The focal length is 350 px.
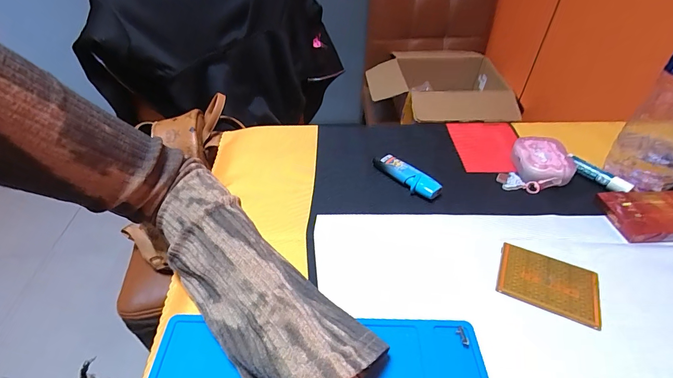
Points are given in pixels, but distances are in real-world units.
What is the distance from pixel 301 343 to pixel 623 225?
1.080ft

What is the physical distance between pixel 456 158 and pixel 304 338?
0.299 metres

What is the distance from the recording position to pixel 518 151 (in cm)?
41.3

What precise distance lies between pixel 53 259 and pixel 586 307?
1.546m

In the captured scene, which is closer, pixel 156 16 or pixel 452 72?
pixel 156 16

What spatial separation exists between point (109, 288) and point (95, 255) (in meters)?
0.171

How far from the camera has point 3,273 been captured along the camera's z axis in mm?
1188

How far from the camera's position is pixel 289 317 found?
21.3cm

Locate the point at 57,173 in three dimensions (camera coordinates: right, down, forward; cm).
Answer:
(-18.3, -1.0, 22.2)

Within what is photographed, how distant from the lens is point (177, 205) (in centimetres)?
29.0

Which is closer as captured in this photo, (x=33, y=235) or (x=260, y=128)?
(x=260, y=128)

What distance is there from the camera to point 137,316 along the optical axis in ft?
1.993

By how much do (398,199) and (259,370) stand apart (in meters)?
0.221

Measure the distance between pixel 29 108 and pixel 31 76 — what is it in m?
0.020

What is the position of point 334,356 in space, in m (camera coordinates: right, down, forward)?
(-0.002, 0.096, 0.202)

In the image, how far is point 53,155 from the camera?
0.214 metres

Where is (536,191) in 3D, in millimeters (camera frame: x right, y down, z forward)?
(214, 2, 388)

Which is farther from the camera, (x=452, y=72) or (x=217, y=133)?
(x=452, y=72)

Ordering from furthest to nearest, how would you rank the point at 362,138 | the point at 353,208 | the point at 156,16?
the point at 156,16 → the point at 362,138 → the point at 353,208

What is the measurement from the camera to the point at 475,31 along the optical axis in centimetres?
119.2

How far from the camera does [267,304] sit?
0.723ft

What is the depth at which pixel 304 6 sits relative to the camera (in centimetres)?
80.0

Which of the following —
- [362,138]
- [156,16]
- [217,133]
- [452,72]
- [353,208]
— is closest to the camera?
[353,208]
